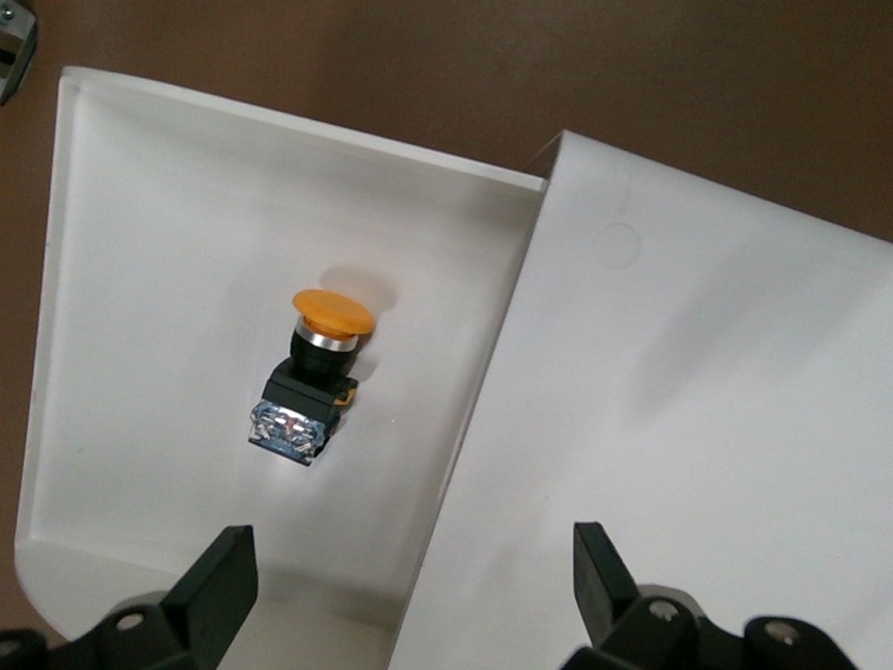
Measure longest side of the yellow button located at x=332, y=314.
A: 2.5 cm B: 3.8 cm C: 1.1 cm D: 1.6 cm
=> B
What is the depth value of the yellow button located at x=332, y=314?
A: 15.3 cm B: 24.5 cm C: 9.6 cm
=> B
